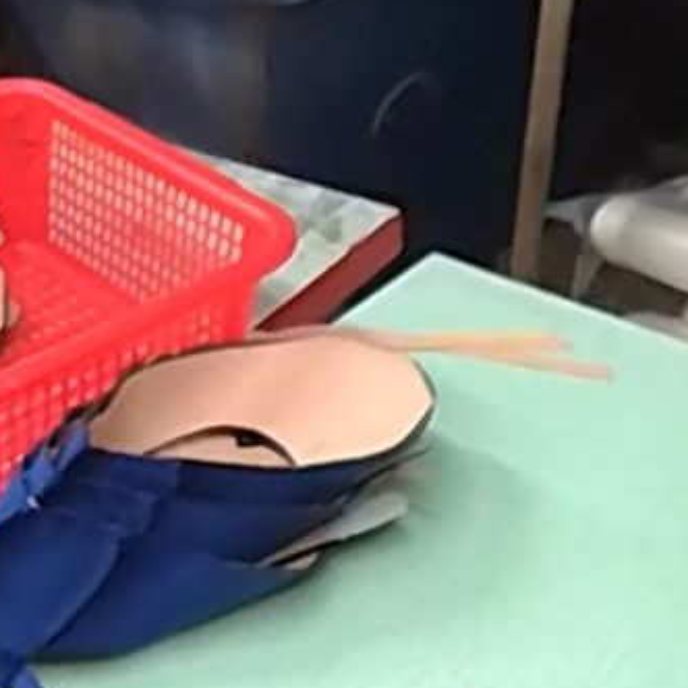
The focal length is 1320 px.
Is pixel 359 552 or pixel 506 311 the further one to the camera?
pixel 506 311

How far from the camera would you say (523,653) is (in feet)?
2.15

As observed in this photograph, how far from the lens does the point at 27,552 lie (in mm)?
595

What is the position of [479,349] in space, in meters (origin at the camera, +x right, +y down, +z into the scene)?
(0.083, 0.004, 0.852)

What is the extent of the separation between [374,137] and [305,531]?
1131 millimetres

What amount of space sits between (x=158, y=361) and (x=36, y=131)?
0.923 feet

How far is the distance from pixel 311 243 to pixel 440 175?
0.92 metres

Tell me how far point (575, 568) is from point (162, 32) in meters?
1.08

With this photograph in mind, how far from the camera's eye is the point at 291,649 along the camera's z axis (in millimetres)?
647

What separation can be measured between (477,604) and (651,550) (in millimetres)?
101

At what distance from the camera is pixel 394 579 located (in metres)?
0.69

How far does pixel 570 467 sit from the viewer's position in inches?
30.17

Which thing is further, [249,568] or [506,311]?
[506,311]

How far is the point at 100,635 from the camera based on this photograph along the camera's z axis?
2.015 ft

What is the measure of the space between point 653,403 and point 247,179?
0.38 meters

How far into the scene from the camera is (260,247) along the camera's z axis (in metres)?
0.74

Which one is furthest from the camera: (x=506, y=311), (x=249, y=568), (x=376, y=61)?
(x=376, y=61)

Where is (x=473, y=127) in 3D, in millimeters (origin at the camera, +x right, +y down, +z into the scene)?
(168, -288, 1834)

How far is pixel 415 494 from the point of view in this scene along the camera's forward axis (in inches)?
28.80

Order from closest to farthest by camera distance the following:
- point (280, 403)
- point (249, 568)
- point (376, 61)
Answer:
point (249, 568) → point (280, 403) → point (376, 61)

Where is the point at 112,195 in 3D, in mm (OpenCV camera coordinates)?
(-166, -106, 943)

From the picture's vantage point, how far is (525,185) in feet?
5.10

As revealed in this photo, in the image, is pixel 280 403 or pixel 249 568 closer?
pixel 249 568
